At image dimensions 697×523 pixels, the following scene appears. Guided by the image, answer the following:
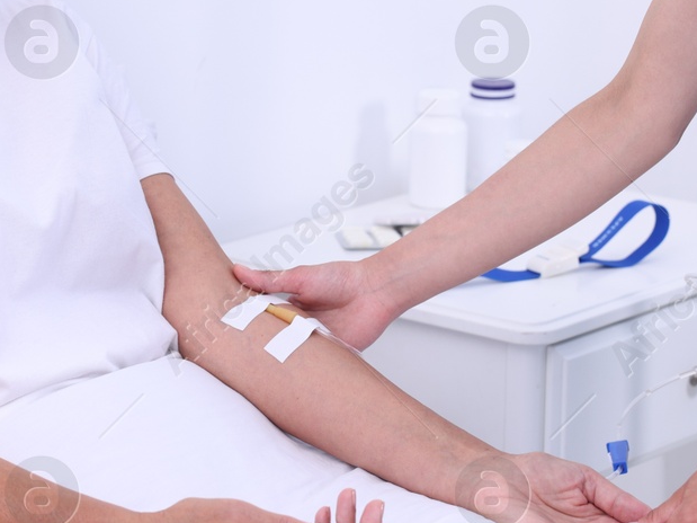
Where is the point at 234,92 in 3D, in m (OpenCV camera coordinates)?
(-0.15, -0.22, 2.09)

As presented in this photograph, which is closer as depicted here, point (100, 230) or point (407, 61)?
point (100, 230)

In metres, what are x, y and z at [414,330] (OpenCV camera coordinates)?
(0.08, 0.08, 1.85)

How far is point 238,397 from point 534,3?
120 cm

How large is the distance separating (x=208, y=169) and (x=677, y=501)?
0.98 m

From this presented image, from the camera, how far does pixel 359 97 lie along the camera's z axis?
2.27m

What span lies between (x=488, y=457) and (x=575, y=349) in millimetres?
332

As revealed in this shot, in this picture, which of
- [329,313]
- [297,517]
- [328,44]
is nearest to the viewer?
[297,517]

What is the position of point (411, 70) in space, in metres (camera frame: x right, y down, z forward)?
(0.09, -0.28, 2.34)

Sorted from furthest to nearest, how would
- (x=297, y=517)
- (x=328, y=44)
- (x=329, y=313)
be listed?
(x=328, y=44) → (x=329, y=313) → (x=297, y=517)

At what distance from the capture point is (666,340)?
6.19 feet

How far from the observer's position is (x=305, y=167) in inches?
87.1

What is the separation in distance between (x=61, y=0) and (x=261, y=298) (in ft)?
1.43

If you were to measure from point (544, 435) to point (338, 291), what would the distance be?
338mm

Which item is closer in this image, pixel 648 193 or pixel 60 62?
pixel 60 62

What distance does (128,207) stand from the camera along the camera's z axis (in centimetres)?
153

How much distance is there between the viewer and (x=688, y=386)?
1.96 meters

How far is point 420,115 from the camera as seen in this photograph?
2143mm

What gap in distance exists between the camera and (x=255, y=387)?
5.00 ft

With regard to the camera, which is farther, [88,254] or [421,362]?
[421,362]

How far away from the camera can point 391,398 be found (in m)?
1.51

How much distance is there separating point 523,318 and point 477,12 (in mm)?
767

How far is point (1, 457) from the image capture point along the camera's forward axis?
130cm
